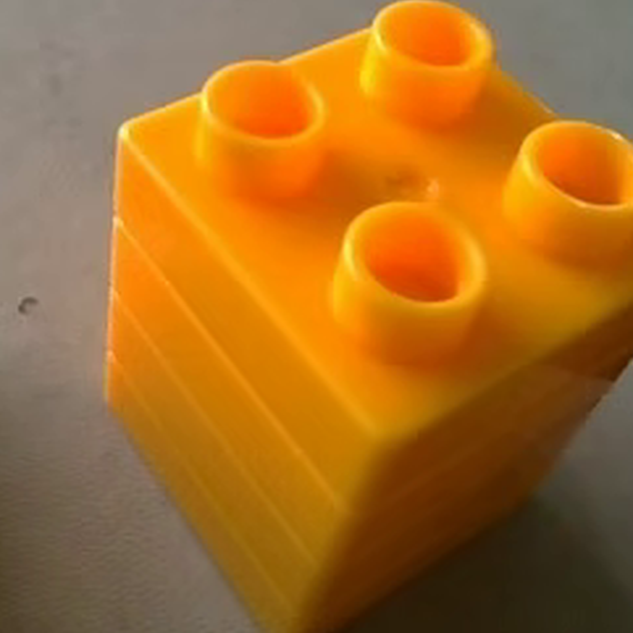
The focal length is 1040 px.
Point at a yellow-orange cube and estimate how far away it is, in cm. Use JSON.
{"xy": [392, 334], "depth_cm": 6.7}
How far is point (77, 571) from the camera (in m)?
0.10
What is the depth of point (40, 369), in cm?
10.9
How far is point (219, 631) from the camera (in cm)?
9.2
